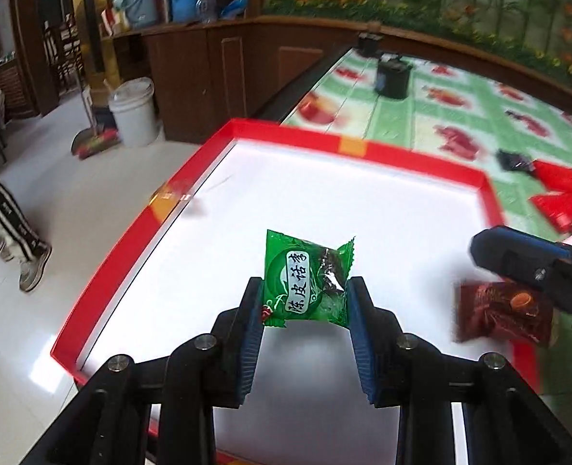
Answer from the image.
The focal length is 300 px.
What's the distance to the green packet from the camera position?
Depth: 11.9cm.
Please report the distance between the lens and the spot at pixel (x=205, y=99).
Somewhere near 145.8cm.
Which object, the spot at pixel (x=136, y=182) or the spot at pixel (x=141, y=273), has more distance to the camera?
I'd go with the spot at pixel (x=136, y=182).
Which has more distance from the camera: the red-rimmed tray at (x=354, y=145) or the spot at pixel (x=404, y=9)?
That's the spot at pixel (x=404, y=9).
